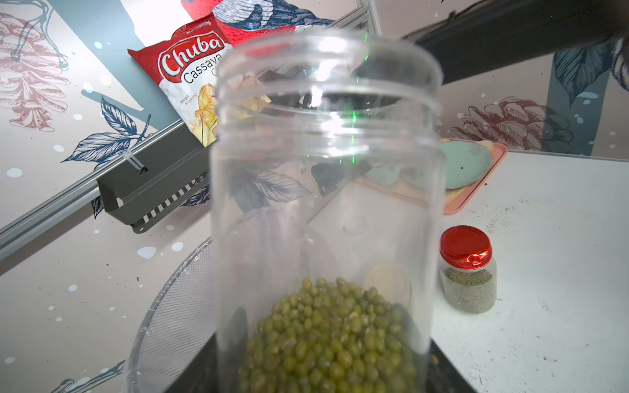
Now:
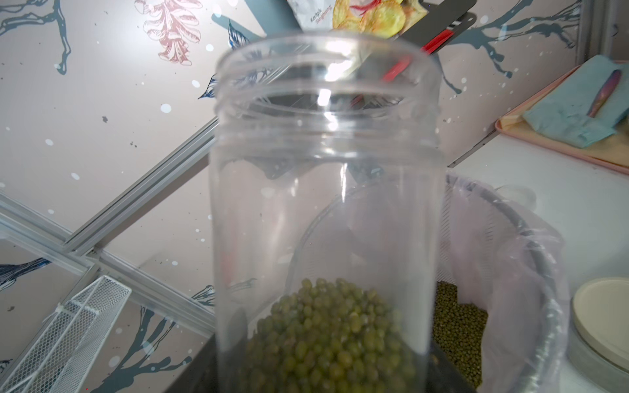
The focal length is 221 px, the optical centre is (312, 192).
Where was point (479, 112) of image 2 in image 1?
hidden
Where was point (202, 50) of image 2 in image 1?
[68, 119]
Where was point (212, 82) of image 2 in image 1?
[80, 146]
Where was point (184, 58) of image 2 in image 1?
[44, 125]
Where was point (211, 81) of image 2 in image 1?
[79, 144]
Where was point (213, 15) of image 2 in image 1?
[83, 90]
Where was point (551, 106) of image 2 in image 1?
hidden
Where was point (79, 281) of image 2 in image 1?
out of view
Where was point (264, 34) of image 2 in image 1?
[141, 108]
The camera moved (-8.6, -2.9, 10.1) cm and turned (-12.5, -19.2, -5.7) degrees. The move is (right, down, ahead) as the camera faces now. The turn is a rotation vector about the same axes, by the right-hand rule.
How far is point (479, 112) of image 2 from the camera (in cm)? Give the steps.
Same point in image 1: hidden, so can't triangulate
Depth by eye ≈ 58.4 cm
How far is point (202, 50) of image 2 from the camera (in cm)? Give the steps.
Same point in image 1: (68, 119)
Lens distortion: small, but non-square pixels can throw off triangulation
Depth by eye ≈ 38.9 cm
